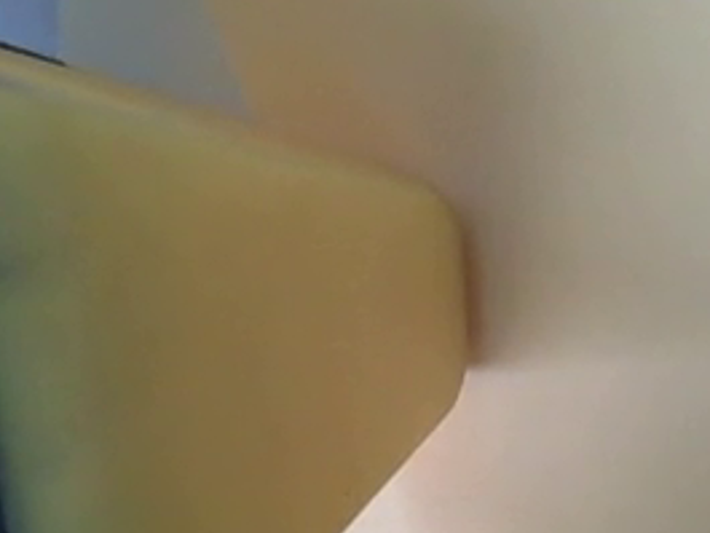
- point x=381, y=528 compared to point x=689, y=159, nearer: Point x=689, y=159
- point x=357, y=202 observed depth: 66 mm
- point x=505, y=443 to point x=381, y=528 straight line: 19 mm
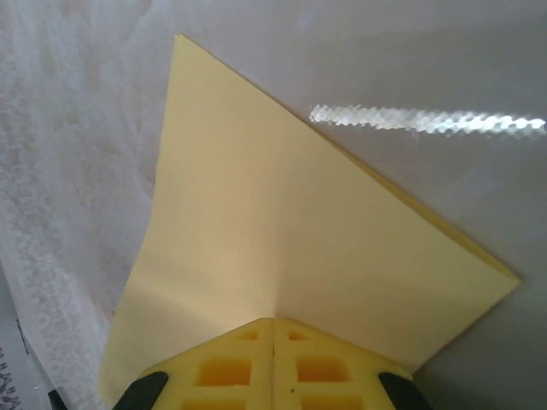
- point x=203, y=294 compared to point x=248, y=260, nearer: Point x=248, y=260
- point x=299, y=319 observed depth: 86 mm
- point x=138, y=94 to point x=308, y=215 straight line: 77 mm
